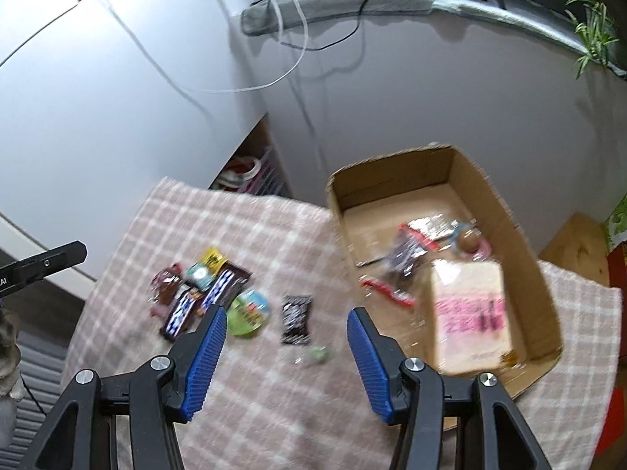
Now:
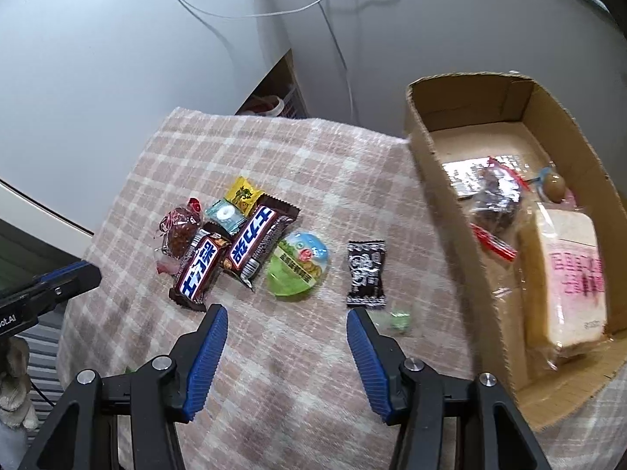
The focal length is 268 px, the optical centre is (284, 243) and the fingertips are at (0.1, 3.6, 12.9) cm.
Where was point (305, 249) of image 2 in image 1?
[252, 302]
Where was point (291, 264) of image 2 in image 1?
[242, 312]
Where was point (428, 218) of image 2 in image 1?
[346, 278]
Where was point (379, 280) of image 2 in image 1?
[305, 324]
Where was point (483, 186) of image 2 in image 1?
[392, 249]
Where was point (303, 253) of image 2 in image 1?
[250, 305]
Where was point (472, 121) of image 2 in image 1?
[396, 191]
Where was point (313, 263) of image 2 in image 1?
[257, 312]
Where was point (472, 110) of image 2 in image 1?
[394, 183]
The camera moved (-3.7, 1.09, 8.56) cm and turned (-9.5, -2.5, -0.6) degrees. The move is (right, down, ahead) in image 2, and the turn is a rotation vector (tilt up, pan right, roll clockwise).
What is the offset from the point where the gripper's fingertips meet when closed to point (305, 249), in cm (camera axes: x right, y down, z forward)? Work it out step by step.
In image 1: (252, 302)
Lens distortion: small
Corrected for the turn = (252, 302) rotated by (9.5, 2.5, 0.6) degrees = (264, 256)
Disparity in x = 264 - 305 = -41 px
Pixels from centre = 264 - 284 = -20 px
Depth = (focal length * move right - pixels from centre * move ahead) / disparity = (268 * (-3.7) - (-20) * 8.56) / (-41) = (-991.6 - (-171.2)) / (-41) = -820.4 / (-41) = 20.0 cm
Right of the camera = (x - centre x) * depth / focal length = (305 - 284) * 20.0 / 268 = 1.6 cm
Down from the camera = (y - centre y) * depth / focal length = (249 - 243) * 20.0 / 268 = 0.4 cm
From the fingertips = (right, down, depth) - fingertips = (1.6, 0.4, 20.0) - (0.1, 3.6, 12.9) = (1.5, -3.2, 7.1) cm
Between the fingers? no
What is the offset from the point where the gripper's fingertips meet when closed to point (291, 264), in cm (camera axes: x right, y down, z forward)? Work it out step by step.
In image 1: (242, 312)
Lens distortion: small
Corrected for the turn = (242, 312) rotated by (9.5, 2.5, 0.6) degrees = (254, 266)
Disparity in x = 254 - 291 = -37 px
Pixels from centre = 254 - 284 = -30 px
Depth = (focal length * move right - pixels from centre * move ahead) / disparity = (268 * (-3.7) - (-30) * 8.56) / (-37) = (-991.6 - (-256.8)) / (-37) = -734.8 / (-37) = 19.9 cm
Right of the camera = (x - centre x) * depth / focal length = (291 - 284) * 19.9 / 268 = 0.5 cm
Down from the camera = (y - centre y) * depth / focal length = (264 - 243) * 19.9 / 268 = 1.6 cm
From the fingertips = (right, down, depth) - fingertips = (0.5, 1.6, 19.9) - (0.1, 3.6, 12.9) = (0.4, -2.0, 7.0) cm
Between the fingers? no
